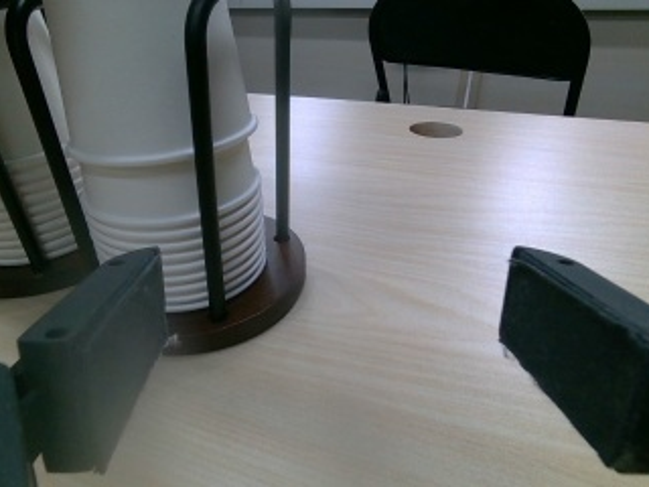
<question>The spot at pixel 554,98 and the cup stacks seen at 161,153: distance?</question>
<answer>149.5 cm.</answer>
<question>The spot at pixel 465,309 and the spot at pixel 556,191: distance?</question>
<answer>15.7 cm.</answer>
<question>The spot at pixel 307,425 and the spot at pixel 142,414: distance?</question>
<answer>5.9 cm.</answer>
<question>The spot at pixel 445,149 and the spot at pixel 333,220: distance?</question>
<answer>15.8 cm.</answer>
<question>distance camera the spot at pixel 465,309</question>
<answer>20.4 cm.</answer>
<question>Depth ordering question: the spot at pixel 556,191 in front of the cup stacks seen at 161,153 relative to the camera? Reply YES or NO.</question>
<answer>NO.</answer>
